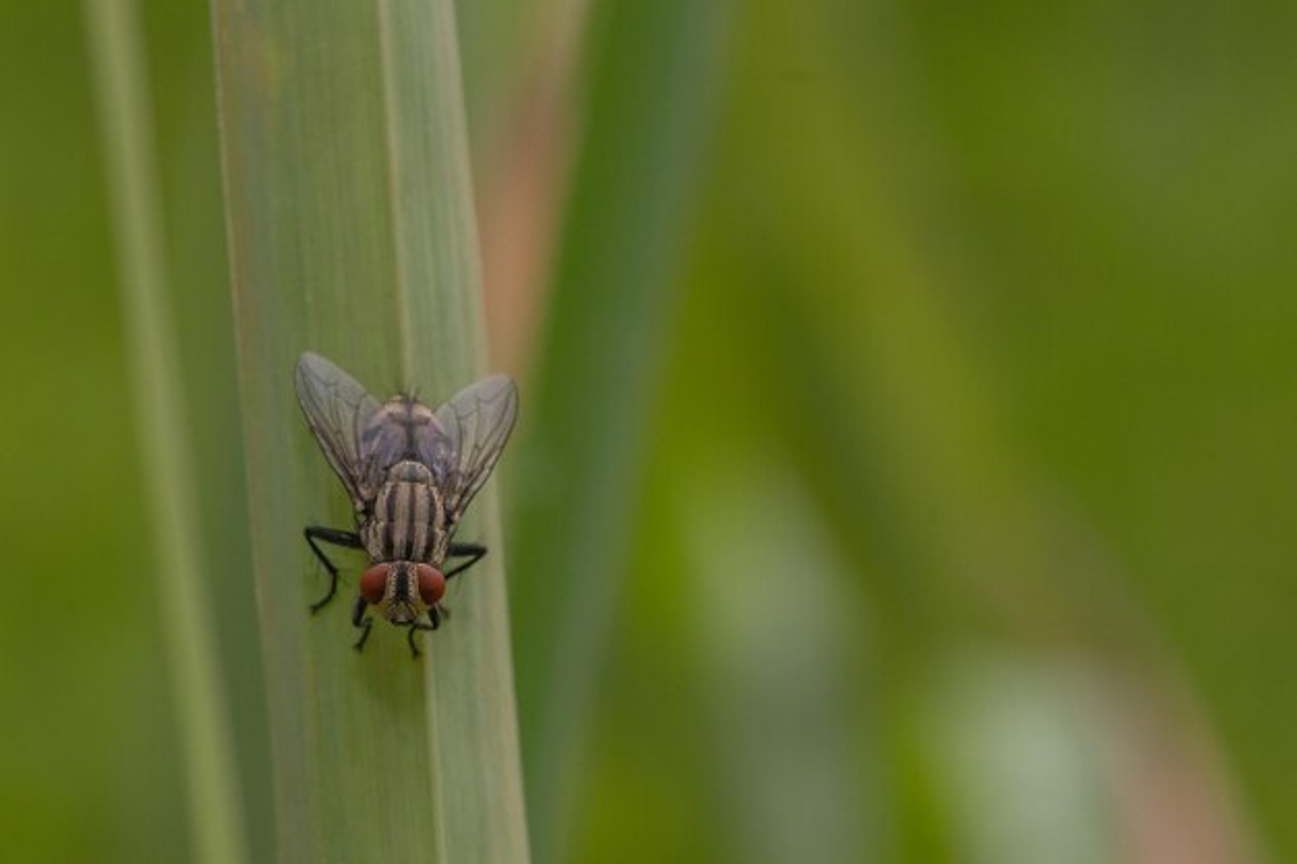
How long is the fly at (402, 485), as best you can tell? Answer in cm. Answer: 1.1 cm.
